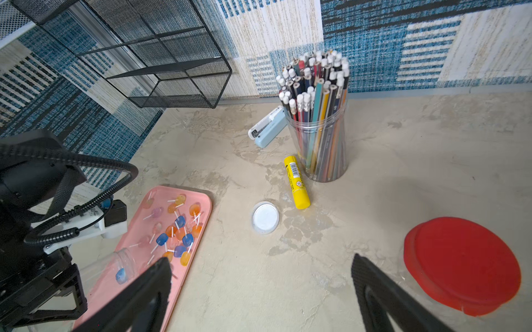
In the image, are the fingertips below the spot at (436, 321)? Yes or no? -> No
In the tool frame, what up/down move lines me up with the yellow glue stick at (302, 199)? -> Down: 4.2 inches
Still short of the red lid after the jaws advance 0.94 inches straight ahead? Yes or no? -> Yes
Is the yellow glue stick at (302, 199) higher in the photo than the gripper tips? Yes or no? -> Yes
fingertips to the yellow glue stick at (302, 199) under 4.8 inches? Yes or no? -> No
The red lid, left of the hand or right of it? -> Right
